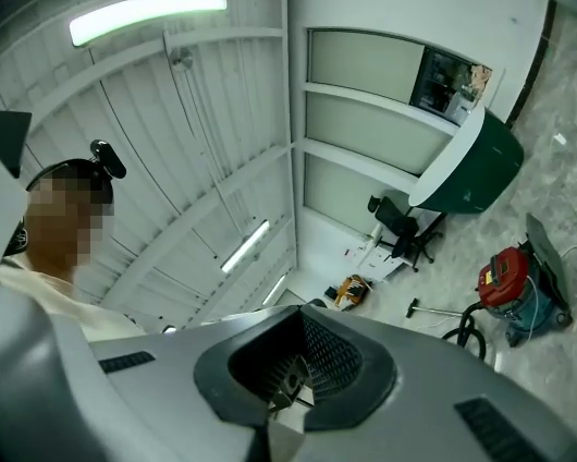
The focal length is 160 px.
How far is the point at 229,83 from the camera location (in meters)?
1.443

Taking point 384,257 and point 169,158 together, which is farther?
point 384,257

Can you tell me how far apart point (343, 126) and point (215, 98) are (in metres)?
1.779

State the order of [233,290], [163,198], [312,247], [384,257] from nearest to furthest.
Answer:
[163,198] → [384,257] → [233,290] → [312,247]

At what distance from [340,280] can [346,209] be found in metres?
3.197

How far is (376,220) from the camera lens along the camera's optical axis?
3.029 m

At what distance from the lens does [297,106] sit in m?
2.194

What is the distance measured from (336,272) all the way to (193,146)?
5179mm

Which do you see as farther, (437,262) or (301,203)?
(301,203)

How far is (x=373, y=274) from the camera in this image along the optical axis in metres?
3.215

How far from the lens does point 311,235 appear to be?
465.7 centimetres

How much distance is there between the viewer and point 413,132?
157.1cm

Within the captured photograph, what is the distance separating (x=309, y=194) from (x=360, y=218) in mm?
1286

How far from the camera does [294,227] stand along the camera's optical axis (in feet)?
15.456

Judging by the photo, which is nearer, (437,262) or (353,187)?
(437,262)

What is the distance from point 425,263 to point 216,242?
3227 mm

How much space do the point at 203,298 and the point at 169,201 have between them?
216.3 cm

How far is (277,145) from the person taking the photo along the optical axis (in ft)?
8.749

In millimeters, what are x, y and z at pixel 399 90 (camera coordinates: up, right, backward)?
(1667, 1291, -1349)

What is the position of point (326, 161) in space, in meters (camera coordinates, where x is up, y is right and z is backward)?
(1.266, 0.679, -2.823)

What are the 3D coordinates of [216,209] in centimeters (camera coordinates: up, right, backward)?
(30.6, -105.9, -230.5)

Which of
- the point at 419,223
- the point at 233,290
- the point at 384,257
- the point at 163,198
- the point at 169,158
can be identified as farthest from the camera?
the point at 233,290

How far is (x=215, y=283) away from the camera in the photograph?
3114mm
